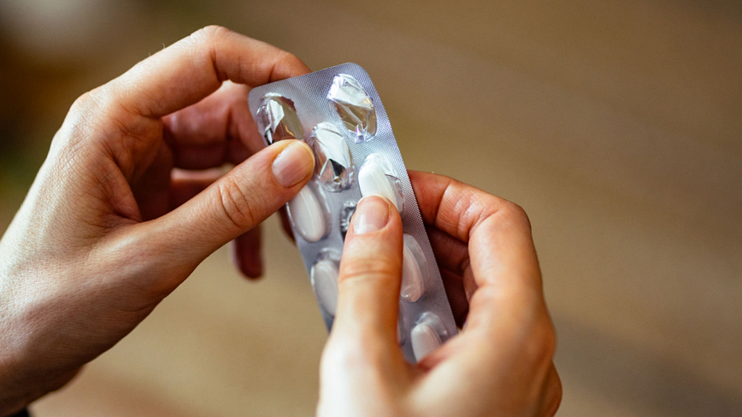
[request] Camera distance of the pill in blister pocket at (413,271)?
[reply] 21.1 cm
[request] How far would I have to move to get from the pill in blister pocket at (413,271) to the blister pack at (345,181) in a straight line?
[reply] 3.3 cm
[request] Need to know if point (503,333) is further from the camera than point (499,216).
[reply] no
[request] How far away does point (186,60) sit from the point where this was shot?
[reply] 22.9 cm
[request] What depth does the camera see the blister pack at (345,181) at?
[reply] 22.1 cm
[request] Give the depth of point (515,381) relative to the camera.
[reply] 17.0 cm
[request] Distance, point (499,216) to point (186,60)?
[reply] 10.4 cm
